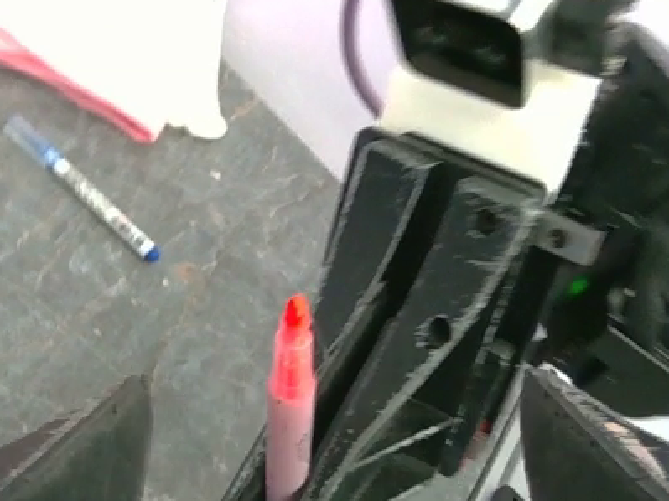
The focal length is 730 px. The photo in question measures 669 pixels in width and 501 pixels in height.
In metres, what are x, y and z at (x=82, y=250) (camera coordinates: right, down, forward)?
(-0.163, 0.001, 0.471)

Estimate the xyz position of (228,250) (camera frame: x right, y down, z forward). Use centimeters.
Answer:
(-8.1, 0.1, 55.9)

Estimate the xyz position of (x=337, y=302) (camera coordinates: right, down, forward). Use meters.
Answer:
(0.001, 0.015, 0.208)

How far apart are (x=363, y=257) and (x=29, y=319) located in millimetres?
278

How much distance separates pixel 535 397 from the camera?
13.2 centimetres

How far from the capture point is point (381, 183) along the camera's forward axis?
21.1 cm

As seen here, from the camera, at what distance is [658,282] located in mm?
283

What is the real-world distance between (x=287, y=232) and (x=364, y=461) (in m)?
0.429

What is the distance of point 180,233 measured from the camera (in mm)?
539

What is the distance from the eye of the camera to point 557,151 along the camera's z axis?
0.698 feet

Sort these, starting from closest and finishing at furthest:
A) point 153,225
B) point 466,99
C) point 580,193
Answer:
point 466,99
point 580,193
point 153,225

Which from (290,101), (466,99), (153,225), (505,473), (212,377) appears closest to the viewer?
(466,99)

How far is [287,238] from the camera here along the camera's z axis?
0.615 m

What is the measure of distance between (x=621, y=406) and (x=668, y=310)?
4.5cm

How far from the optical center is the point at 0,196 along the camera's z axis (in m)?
0.460

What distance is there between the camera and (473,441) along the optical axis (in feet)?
0.754

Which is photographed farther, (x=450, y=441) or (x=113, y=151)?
(x=113, y=151)

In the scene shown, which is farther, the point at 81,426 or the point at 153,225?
the point at 153,225

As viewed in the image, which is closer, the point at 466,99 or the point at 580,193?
the point at 466,99

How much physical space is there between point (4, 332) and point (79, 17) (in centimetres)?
29.0

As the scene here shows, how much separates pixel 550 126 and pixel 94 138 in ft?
1.383

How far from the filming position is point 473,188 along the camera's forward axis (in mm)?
200

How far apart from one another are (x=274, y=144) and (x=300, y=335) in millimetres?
559
